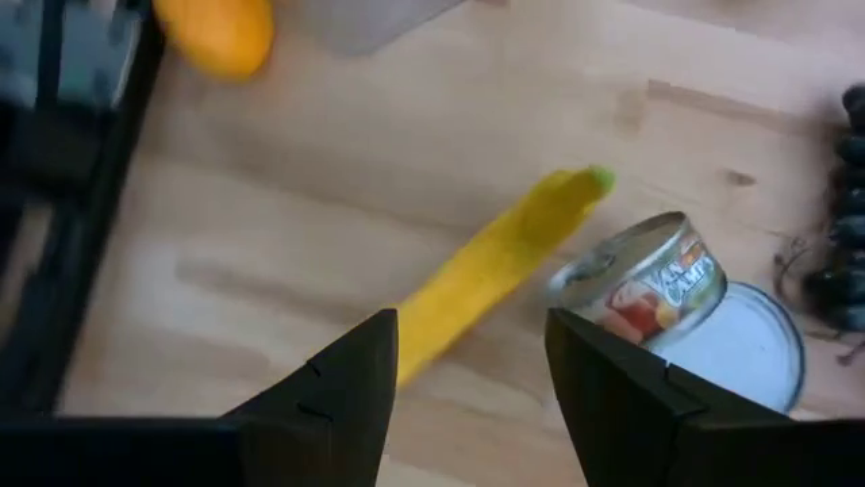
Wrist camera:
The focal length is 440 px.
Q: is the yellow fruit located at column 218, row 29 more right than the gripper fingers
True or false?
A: false
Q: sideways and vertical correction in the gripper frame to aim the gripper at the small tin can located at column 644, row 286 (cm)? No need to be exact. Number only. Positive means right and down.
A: [8, 2]
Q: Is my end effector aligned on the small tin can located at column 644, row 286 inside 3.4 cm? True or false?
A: false
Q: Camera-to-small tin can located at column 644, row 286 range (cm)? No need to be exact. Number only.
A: 18
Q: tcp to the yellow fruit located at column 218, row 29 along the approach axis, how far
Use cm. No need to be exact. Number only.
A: 16
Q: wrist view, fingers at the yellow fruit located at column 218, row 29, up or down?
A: up
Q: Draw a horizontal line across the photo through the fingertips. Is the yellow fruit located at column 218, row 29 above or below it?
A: above
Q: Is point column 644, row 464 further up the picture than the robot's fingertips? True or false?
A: false
